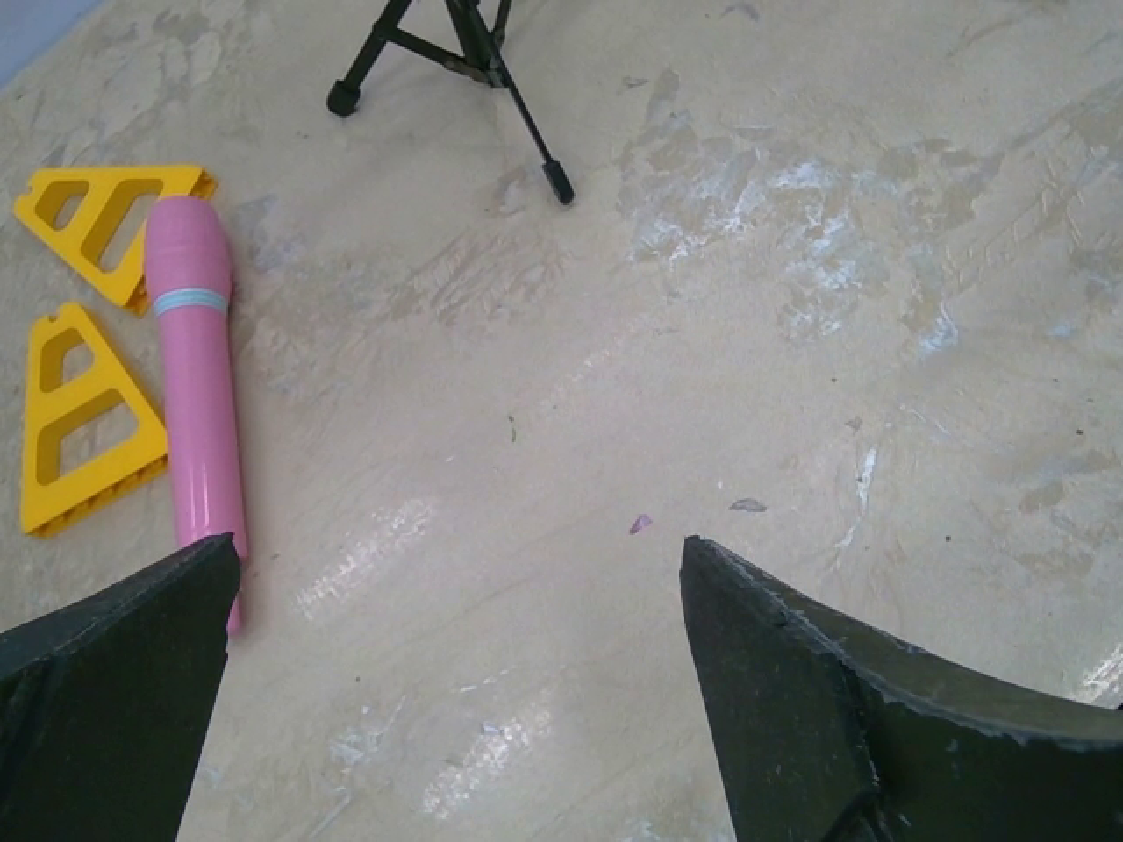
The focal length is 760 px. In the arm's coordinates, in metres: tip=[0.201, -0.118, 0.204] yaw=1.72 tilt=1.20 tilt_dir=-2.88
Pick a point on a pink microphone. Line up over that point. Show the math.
Pink microphone: at (190, 285)
Going straight down, the gripper lands at: (596, 630)
Offset right in the image ≈ -0.199 m
Offset up in the image ≈ 0.174 m
Image right, in the arm's axes = (cos(yaw), sin(yaw)) = (cos(1.72), sin(1.72)) = (-0.149, 0.989)
Image up, in the arm's axes = (-sin(yaw), cos(yaw)) = (-0.989, -0.149)
Move = offset right × image right + offset up × image up = -0.199 × (-0.149, 0.989) + 0.174 × (-0.989, -0.149) = (-0.142, -0.223) m
New position = tip + move = (0.201, -0.118) + (-0.142, -0.223) = (0.059, -0.341) m
Length of the move = √((-0.142)² + (-0.223)²) = 0.264 m
Lined up before moving (within 0.02 m)? 0.264 ≥ 0.02, so no
